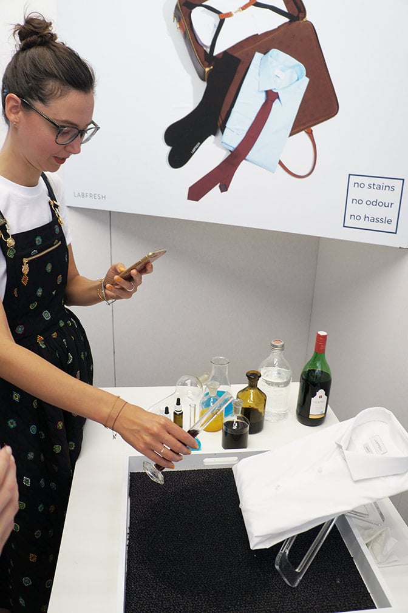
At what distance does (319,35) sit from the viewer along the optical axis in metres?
1.59

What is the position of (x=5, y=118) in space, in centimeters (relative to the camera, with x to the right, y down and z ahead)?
(-47, -45, 124)

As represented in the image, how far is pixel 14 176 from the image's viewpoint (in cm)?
128

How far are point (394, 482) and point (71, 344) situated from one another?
0.87 metres

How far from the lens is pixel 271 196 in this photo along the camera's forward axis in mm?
1870

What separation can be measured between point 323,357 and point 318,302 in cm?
127

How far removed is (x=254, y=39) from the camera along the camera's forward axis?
1.70m

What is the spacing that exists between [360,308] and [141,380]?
1.24 meters

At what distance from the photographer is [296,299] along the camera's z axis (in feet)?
8.71

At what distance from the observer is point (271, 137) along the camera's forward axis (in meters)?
1.79

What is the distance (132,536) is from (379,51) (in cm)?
145

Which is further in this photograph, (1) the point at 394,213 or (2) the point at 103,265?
(2) the point at 103,265

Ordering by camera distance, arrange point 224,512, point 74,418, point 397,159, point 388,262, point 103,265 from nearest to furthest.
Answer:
1. point 224,512
2. point 74,418
3. point 397,159
4. point 388,262
5. point 103,265

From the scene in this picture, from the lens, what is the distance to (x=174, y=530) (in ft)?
3.47

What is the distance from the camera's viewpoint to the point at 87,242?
246cm

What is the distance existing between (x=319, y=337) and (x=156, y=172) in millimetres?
1060

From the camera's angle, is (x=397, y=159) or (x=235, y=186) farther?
(x=235, y=186)

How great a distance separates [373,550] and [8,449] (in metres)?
0.76

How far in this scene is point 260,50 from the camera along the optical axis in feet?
5.59

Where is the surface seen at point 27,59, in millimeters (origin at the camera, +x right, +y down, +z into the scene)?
(-410, -574, 1199)

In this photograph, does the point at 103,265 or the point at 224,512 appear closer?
the point at 224,512

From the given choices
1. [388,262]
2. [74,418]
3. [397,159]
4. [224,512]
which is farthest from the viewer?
[388,262]

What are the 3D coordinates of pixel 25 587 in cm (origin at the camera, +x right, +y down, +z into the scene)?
(-46, 73, 133)
